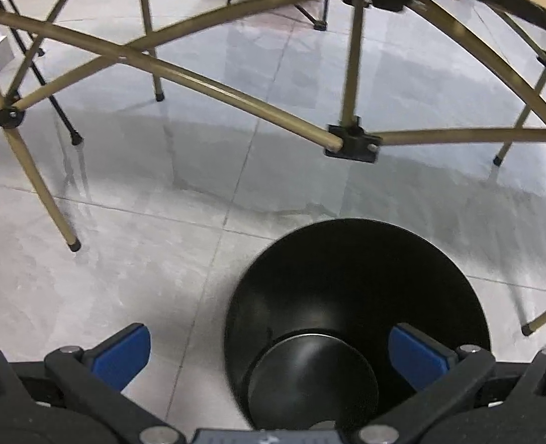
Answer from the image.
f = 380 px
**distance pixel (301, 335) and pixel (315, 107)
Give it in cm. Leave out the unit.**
53.0

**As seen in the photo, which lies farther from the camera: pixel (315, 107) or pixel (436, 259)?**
pixel (315, 107)

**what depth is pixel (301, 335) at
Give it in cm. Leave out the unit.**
52.4

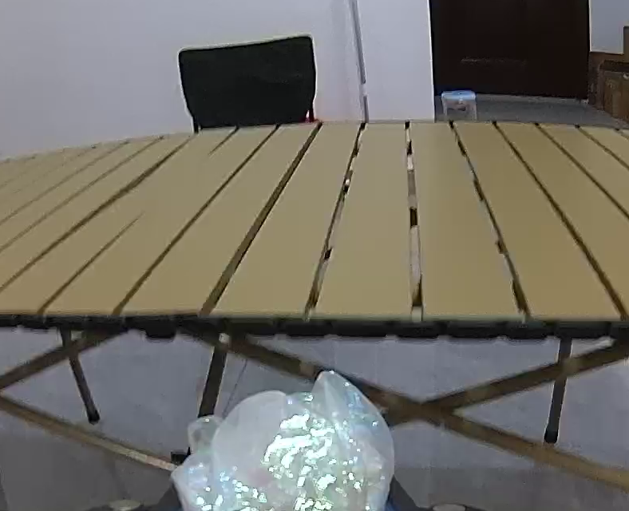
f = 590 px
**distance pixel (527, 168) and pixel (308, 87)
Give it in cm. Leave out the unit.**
102.1

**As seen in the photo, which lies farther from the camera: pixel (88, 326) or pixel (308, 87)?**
pixel (308, 87)

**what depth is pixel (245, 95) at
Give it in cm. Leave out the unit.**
152.0

